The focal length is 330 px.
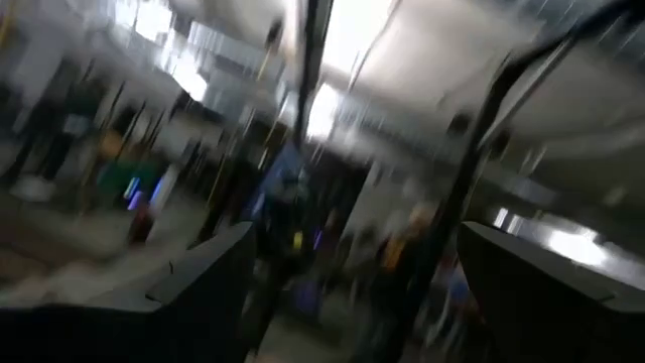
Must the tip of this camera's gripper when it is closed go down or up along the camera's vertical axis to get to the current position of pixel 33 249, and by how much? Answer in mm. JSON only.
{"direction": "down", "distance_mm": 482}

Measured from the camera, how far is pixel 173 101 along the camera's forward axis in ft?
12.519

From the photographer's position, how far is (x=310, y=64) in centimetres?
296.7

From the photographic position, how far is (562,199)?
344.3 cm

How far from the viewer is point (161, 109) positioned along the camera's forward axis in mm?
3773

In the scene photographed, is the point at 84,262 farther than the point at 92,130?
No

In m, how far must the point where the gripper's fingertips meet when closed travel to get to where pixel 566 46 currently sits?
0.807

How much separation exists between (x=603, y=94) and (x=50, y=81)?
491.0 cm

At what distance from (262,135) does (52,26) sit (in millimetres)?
2390

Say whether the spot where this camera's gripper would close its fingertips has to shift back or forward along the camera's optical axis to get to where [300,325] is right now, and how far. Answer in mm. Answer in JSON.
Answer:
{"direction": "forward", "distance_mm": 1153}

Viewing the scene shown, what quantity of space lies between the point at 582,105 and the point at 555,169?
1114 mm

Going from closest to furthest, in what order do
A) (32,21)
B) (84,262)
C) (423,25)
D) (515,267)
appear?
1. (515,267)
2. (423,25)
3. (84,262)
4. (32,21)

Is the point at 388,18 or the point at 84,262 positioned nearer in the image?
the point at 388,18

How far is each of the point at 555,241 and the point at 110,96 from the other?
5061mm

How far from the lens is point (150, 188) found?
12.184ft

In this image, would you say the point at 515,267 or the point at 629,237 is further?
the point at 629,237

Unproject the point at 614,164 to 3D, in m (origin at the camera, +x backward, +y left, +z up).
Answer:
(-2.804, -2.511, 0.173)

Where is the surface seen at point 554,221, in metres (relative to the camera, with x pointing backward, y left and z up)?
(-3.415, -2.425, -0.386)

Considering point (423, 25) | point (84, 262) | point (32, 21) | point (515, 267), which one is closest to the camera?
point (515, 267)

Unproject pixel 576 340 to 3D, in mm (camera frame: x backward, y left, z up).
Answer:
(-62, -48, -30)

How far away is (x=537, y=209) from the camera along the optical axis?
343.2 cm

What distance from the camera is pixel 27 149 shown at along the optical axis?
3.346 m

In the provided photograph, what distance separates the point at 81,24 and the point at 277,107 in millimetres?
2198

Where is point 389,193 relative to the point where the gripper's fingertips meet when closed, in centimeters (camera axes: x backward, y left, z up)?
(-350.6, -70.2, -7.3)

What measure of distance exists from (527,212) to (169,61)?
13.511ft

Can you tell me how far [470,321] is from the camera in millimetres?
3391

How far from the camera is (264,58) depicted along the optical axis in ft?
10.582
